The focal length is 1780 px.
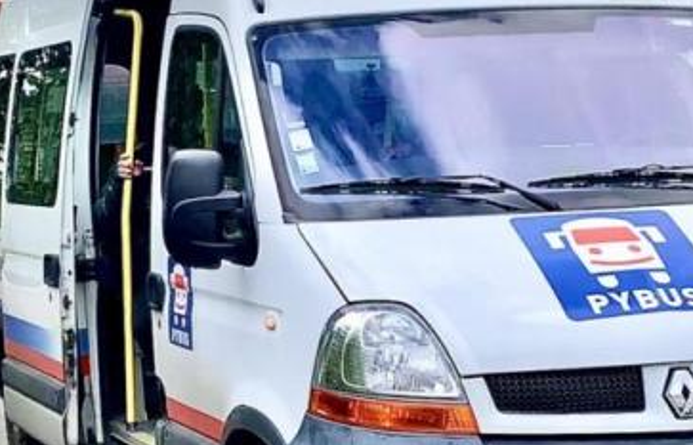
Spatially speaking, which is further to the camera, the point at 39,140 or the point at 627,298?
the point at 39,140

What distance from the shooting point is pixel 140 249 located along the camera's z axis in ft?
25.3

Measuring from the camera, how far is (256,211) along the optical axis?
578 cm

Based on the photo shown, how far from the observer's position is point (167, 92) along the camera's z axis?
6.83 meters

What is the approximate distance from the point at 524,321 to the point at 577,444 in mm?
380

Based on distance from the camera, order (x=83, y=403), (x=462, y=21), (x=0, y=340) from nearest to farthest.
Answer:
(x=462, y=21), (x=83, y=403), (x=0, y=340)

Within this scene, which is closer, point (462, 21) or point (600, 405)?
point (600, 405)

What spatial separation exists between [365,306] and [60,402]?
10.1 feet

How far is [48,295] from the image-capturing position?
26.5 feet

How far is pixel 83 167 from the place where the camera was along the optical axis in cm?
786

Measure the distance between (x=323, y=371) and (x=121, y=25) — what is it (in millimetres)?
3258

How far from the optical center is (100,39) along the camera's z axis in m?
7.97

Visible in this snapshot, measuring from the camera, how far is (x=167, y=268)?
21.8ft

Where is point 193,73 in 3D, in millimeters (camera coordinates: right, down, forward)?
(-568, -554, 6628)

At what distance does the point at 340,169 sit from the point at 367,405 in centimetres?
96

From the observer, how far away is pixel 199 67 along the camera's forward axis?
6560mm

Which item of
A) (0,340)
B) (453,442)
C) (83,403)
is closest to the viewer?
(453,442)

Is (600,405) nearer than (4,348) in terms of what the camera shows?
Yes

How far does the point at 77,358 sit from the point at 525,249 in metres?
3.02

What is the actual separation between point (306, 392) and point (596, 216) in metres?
1.06

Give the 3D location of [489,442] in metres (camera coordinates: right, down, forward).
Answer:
(0.41, 0.63, 5.13)

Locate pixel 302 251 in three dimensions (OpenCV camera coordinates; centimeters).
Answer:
(-14, 9, 551)

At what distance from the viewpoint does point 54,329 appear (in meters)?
8.00
